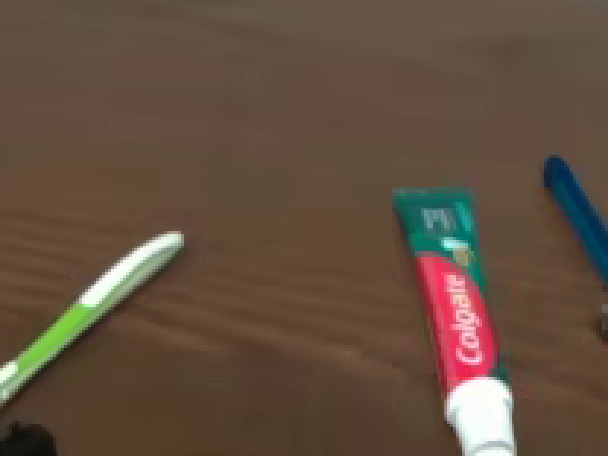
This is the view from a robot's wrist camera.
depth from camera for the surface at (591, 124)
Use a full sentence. The z-distance from the camera to the surface at (591, 124) is 46.1cm.
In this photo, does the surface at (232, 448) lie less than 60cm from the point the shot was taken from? Yep.
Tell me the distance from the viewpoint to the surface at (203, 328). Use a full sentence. The z-distance from the camera to the surface at (203, 328) is 35.5cm.
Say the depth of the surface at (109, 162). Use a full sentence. The range from the camera to the surface at (109, 162) is 43.9cm.
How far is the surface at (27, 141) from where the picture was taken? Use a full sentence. In this image, the depth of the surface at (27, 141) is roughly 45.1cm.
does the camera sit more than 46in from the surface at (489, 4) Nope.
